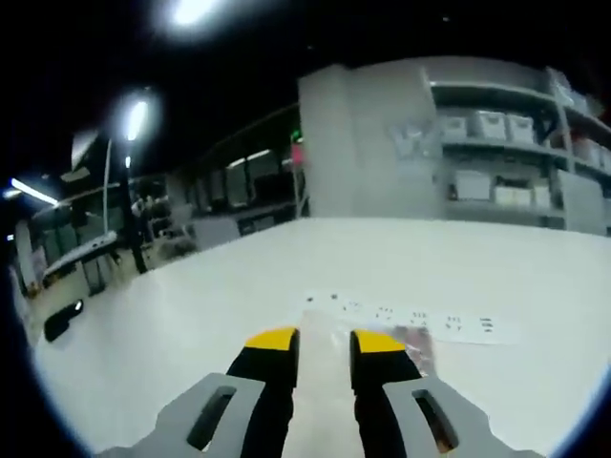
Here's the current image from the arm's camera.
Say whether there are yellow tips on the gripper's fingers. Yes, the gripper's fingers have yellow tips.
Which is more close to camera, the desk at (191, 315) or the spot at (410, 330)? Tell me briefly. the spot at (410, 330)
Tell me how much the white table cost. Can't tell from the photo.
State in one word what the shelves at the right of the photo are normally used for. Storage
